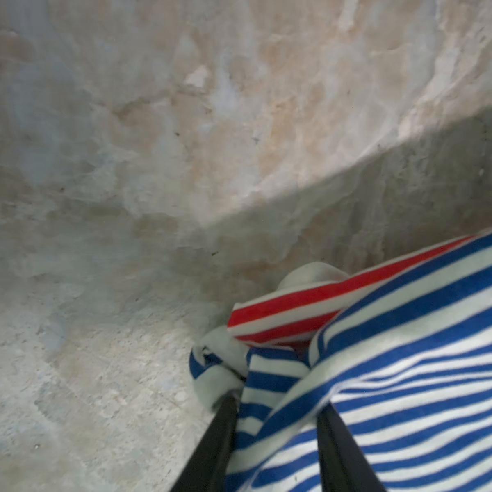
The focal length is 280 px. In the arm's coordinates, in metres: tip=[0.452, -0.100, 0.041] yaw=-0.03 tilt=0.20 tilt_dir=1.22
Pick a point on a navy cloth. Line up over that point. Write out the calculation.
Navy cloth: at (485, 340)
Going straight down, the gripper lands at: (274, 411)
Error right in the image ≈ 0.066 m
Error up in the image ≈ 0.026 m
Image right, in the arm's axes = (cos(yaw), sin(yaw)) = (cos(-0.03), sin(-0.03)) = (1.000, -0.030)
Image up, in the arm's axes = (-sin(yaw), cos(yaw)) = (0.030, 1.000)
Move = error right × image right + error up × image up = 0.066 × (1.000, -0.030) + 0.026 × (0.030, 1.000) = (0.067, 0.024) m
New position = tip + move = (0.452, -0.100) + (0.067, 0.024) = (0.519, -0.076) m
Length of the move = √(0.067² + 0.024²) = 0.071 m
Already lined up (within 0.02 m)? 0.071 ≥ 0.02, so no
